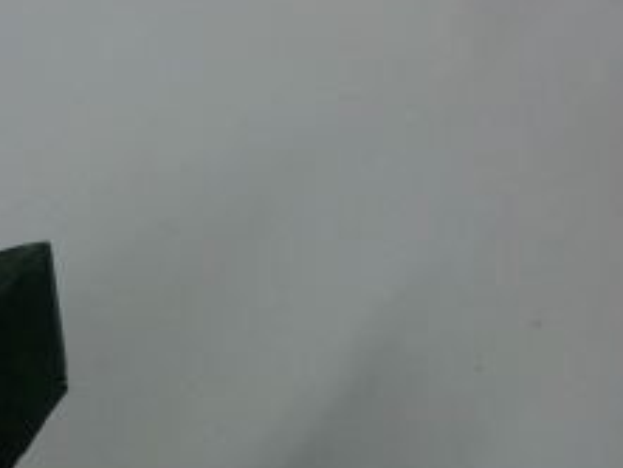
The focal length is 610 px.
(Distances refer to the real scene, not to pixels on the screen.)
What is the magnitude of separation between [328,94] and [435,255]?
3.44 inches

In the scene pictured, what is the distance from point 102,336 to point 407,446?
0.09 m

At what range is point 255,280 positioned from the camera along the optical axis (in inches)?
7.74

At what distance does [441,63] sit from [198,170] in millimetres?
116

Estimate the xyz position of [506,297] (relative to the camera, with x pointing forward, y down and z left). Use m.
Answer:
(0.193, 0.020, -0.061)

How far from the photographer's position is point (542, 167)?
0.741ft

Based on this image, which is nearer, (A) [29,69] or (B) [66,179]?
(B) [66,179]

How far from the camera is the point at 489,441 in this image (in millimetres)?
166

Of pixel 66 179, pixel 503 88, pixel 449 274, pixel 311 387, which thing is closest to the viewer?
pixel 311 387

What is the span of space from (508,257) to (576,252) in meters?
0.02

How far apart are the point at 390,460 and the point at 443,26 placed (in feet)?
0.65

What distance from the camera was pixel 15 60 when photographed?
0.871ft

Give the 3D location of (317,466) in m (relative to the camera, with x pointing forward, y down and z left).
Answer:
(0.162, 0.061, -0.001)

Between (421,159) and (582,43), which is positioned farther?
(582,43)

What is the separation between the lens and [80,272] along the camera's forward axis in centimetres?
19.8

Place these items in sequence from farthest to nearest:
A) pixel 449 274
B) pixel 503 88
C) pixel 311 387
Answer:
pixel 503 88, pixel 449 274, pixel 311 387

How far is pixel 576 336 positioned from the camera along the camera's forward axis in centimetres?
18.5

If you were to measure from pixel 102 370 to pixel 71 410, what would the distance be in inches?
0.53

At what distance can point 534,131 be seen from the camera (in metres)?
0.24

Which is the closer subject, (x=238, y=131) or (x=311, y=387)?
(x=311, y=387)

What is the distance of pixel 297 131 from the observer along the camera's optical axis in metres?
0.24

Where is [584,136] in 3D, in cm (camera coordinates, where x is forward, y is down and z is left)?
(23.5, -3.7, -10.5)

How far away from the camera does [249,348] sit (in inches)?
7.20
